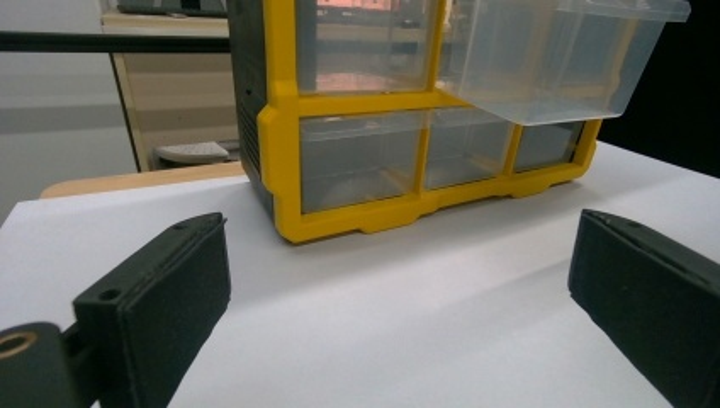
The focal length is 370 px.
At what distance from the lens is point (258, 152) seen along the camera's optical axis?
309 millimetres

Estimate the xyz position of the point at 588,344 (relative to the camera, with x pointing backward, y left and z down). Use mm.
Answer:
(-228, -144, 88)

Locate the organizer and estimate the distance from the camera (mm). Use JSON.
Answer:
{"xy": [281, 128], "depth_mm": 249}

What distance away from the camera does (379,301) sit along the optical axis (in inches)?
9.93

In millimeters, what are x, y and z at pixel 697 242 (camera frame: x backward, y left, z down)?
(-349, -323, 37)

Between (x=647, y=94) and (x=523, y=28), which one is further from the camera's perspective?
(x=647, y=94)

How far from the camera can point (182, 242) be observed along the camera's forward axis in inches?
3.03

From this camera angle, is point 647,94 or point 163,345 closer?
point 163,345

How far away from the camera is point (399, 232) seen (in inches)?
13.23

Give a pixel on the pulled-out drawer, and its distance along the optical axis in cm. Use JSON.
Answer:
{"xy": [544, 58], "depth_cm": 22.3}

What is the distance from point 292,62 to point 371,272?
0.521 ft

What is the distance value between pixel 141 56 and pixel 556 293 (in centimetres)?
133.3

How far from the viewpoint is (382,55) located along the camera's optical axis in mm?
274

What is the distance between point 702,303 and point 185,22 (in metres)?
1.42

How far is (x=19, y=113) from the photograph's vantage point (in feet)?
3.44

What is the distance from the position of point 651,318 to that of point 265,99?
0.795ft

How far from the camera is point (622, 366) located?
21.5 centimetres

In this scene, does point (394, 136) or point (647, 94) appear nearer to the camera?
point (394, 136)

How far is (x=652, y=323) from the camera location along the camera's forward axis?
0.07 m
